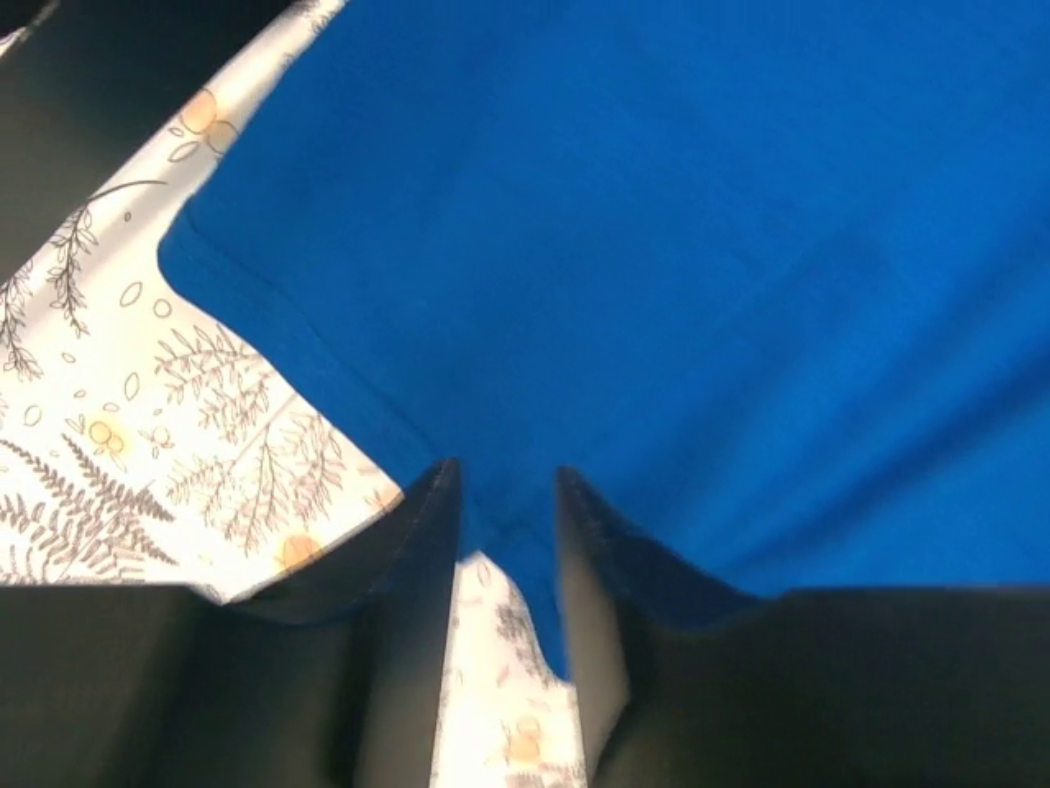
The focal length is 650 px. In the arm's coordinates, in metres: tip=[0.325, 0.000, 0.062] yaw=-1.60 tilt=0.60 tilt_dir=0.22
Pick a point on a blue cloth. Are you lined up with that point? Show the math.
Blue cloth: pixel (709, 255)
Spot straight below the gripper: (533, 417)
Gap right in the picture ≈ 0.047 m
Gap up in the picture ≈ 0.048 m
Picture right, in the arm's axes = (cos(yaw), sin(yaw)) = (cos(-1.60), sin(-1.60)) = (-0.029, -1.000)
Picture up, in the arm's axes = (-sin(yaw), cos(yaw)) = (1.000, -0.029)
Move = gap right × picture right + gap up × picture up = 0.047 × (-0.029, -1.000) + 0.048 × (1.000, -0.029) = (0.047, -0.048) m
Target = tip + move = (0.325, 0.000) + (0.047, -0.048) = (0.372, -0.048) m
Length of the move = √(0.047² + (-0.048)²) = 0.067 m
Lined up (within 0.02 m)? 0.067 ≥ 0.02, so no
